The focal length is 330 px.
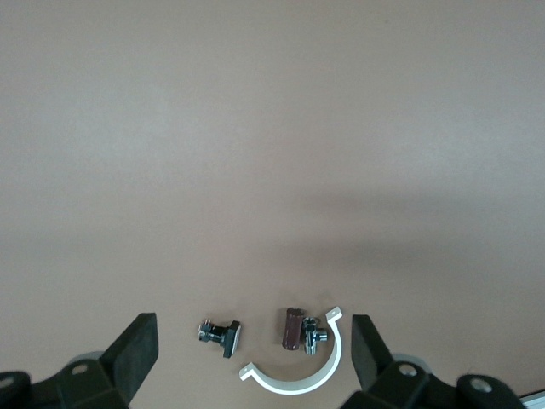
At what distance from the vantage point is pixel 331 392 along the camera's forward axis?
0.57m

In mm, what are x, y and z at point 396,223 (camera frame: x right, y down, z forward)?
(199, 25, 540)

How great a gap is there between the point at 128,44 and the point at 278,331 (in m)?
0.51

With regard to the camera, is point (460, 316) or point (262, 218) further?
point (460, 316)

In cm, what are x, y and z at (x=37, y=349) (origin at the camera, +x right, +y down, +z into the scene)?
(-39.4, 23.5, 54.3)

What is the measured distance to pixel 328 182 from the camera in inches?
20.76

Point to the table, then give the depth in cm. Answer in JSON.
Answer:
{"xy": [253, 331], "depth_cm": 55.4}

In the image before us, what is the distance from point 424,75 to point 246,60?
277 millimetres

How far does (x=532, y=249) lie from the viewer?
1.825 ft

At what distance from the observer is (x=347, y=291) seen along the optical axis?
55.2 cm

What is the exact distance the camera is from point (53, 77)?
1.604 ft

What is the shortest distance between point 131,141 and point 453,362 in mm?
658

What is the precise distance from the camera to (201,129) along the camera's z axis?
50.8 centimetres

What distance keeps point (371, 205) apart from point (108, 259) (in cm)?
43.4

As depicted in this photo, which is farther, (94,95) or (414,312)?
(414,312)

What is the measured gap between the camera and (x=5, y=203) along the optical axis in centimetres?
51.0

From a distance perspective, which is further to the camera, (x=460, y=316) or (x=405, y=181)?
(x=460, y=316)

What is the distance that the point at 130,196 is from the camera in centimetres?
51.7
